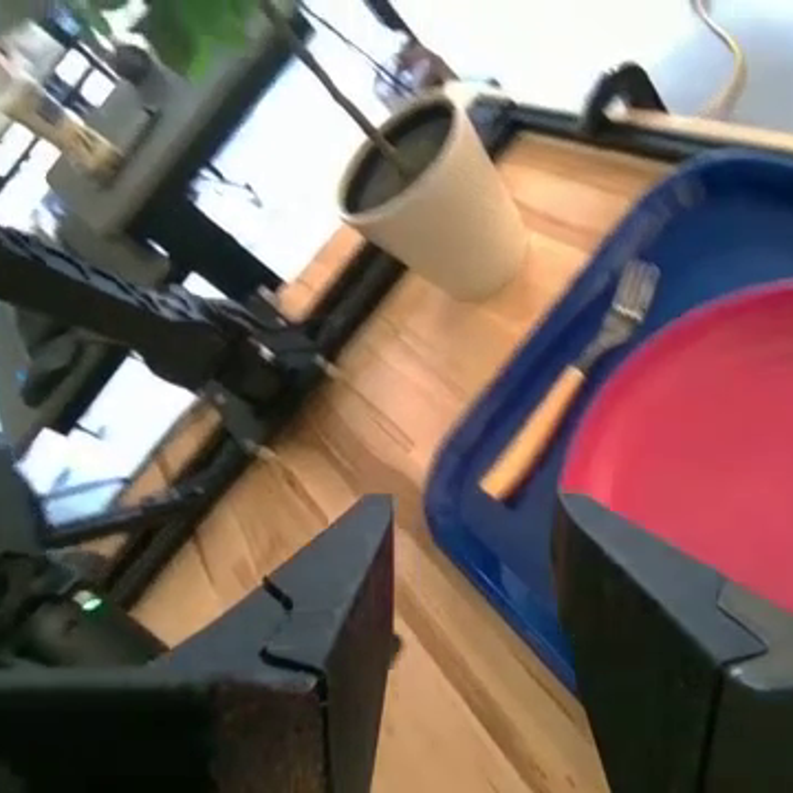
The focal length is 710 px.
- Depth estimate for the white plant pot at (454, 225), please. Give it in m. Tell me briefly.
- Roughly 0.562 m.
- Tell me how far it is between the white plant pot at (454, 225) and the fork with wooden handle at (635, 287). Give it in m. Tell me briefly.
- About 0.147 m, straight-line.
